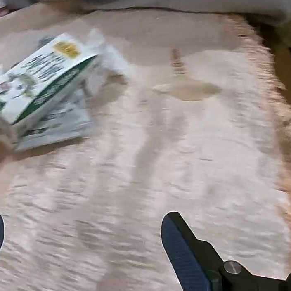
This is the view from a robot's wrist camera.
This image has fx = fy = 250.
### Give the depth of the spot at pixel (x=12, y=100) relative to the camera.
18.6 cm.

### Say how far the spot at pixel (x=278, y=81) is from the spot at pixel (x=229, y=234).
19.9 cm.

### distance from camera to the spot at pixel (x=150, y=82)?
26.7 cm.

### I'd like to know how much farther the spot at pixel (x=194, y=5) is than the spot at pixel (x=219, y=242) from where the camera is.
14.7 cm.

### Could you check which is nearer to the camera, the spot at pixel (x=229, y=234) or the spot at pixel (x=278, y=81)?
The spot at pixel (x=229, y=234).

